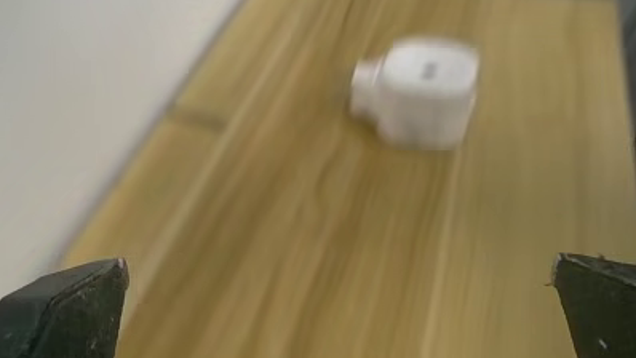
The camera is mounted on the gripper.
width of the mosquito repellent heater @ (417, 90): 81mm
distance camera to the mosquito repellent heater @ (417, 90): 378mm
